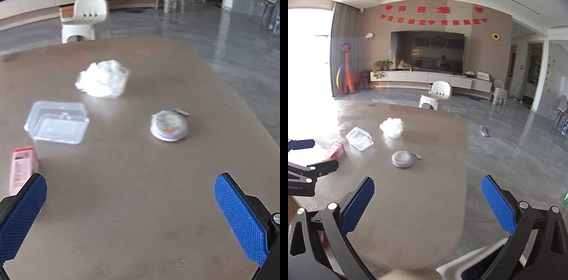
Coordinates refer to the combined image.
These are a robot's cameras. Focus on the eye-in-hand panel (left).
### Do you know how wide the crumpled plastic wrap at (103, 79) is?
3.3 inches.

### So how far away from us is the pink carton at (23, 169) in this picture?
8.6 inches.

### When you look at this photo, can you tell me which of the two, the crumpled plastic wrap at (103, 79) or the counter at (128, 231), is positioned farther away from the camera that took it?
The crumpled plastic wrap.

